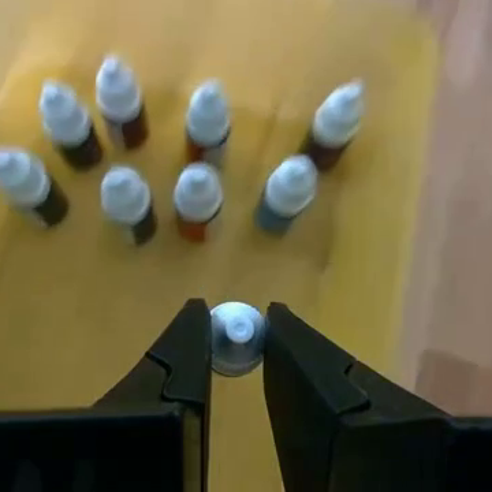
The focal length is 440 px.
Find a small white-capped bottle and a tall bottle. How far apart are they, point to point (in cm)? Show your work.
Small white-capped bottle: at (334, 130), depth ~ 17.3 cm
Tall bottle: at (118, 90), depth ~ 16.8 cm
Difference across the image ~ 8.5 cm
Depth difference = 17.3 - 16.8 = 0.5 cm
Total distance = sqrt(difference across the image**2 + depth difference**2) = sqrt(8.5**2 + 0.5**2) = 8.5 cm
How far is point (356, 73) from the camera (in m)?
0.23
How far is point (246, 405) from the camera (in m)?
0.18
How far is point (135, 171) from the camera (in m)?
0.20
